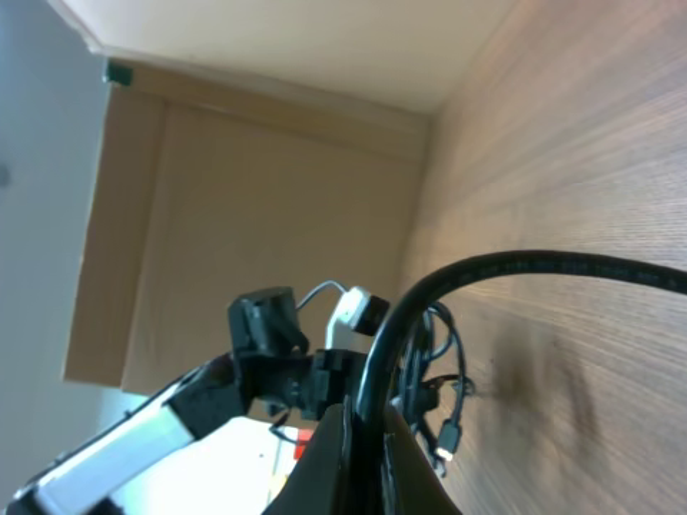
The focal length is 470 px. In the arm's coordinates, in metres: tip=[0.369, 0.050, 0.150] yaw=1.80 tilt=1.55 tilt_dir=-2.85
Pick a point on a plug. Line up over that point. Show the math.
Plug: at (451, 431)
Where the gripper would land: right of the picture
Gap right in the picture ≈ -0.195 m
Gap up in the picture ≈ 0.186 m
Picture right, in the arm's axes = (cos(yaw), sin(yaw)) = (cos(1.80), sin(1.80)) = (-0.227, 0.974)
Picture up, in the arm's axes = (-sin(yaw), cos(yaw)) = (-0.974, -0.227)
Move = gap right × picture right + gap up × picture up = -0.195 × (-0.227, 0.974) + 0.186 × (-0.974, -0.227) = (-0.137, -0.232) m
Goal = tip + move = (0.369, 0.050) + (-0.137, -0.232) = (0.232, -0.182) m
Length of the move = √((-0.137)² + (-0.232)²) = 0.269 m
Lined up to begin with (within 0.02 m)? 0.269 ≥ 0.02, so no
